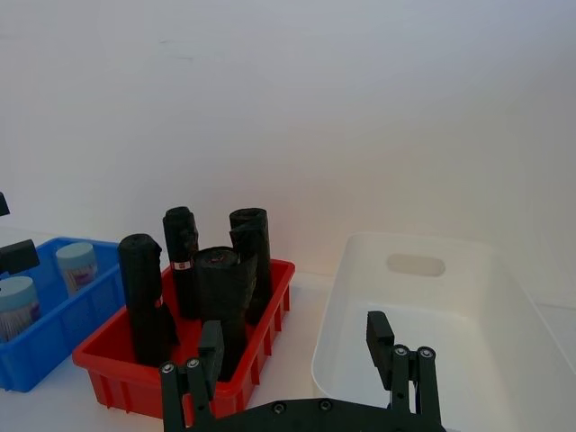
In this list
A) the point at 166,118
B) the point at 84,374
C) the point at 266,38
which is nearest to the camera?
the point at 84,374

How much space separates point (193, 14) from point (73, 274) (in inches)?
16.63

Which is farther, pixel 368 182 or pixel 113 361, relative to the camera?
pixel 368 182

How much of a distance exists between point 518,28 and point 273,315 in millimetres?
443

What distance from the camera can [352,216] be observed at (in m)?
0.565

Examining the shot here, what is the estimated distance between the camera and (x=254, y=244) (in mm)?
435

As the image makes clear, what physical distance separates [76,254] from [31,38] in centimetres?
39.6

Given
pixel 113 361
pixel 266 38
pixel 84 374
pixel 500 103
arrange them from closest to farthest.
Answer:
1. pixel 113 361
2. pixel 84 374
3. pixel 500 103
4. pixel 266 38

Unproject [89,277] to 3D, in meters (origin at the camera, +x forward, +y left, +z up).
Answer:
(0.531, 0.298, -0.093)

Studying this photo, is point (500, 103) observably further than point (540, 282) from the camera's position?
No

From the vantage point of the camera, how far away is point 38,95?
0.647m

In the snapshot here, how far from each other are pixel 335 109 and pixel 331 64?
0.061 metres

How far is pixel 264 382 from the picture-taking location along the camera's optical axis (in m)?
0.406

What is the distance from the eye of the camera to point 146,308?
382mm

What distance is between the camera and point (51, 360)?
0.416 metres

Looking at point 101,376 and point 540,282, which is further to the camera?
point 540,282

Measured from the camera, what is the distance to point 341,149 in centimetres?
52.9

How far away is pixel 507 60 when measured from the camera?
427 mm

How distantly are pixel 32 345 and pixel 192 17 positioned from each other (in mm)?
477

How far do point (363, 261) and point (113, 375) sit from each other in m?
0.335

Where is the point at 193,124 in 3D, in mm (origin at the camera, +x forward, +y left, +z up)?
(584, 153, 152)

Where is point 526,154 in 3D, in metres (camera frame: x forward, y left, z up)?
(0.458, -0.313, 0.081)

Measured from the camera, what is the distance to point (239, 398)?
0.341 m
